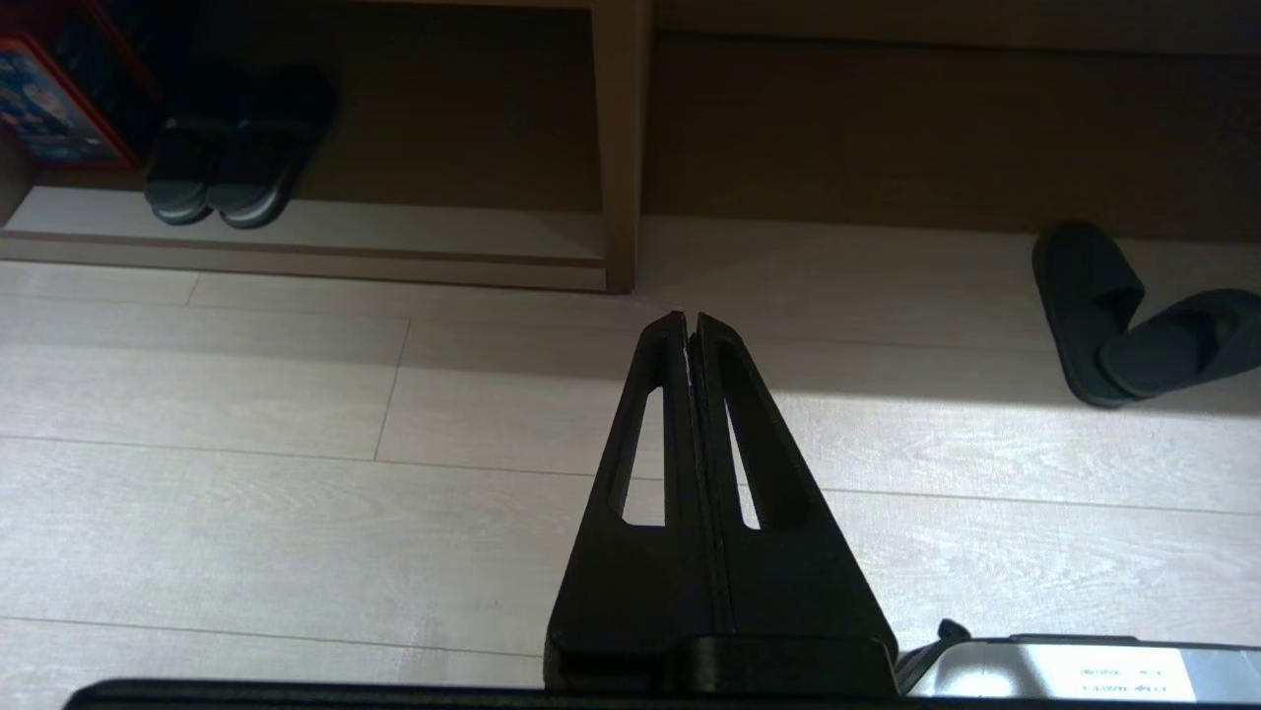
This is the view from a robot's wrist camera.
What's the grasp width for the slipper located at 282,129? Approximately 101 mm.
